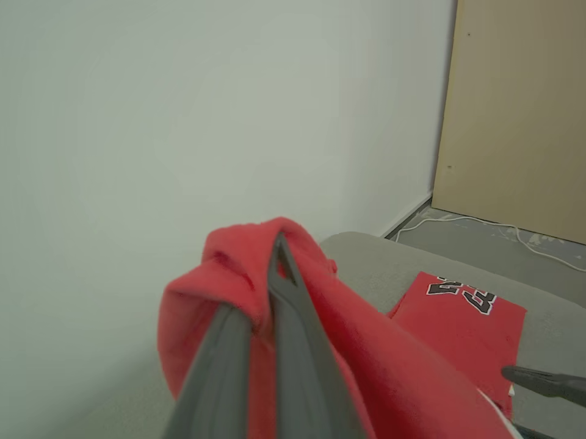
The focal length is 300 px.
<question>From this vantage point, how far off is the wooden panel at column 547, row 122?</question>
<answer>1052 millimeters</answer>
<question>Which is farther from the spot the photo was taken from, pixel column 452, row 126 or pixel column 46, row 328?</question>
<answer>Pixel column 452, row 126</answer>
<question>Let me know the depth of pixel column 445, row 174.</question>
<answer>1346 millimeters</answer>
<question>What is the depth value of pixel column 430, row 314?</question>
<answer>420 millimeters</answer>
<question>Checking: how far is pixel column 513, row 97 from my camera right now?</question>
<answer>1088 millimeters</answer>
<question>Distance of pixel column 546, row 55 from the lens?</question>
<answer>985 millimeters</answer>
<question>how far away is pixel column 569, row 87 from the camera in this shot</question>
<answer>980 millimeters</answer>
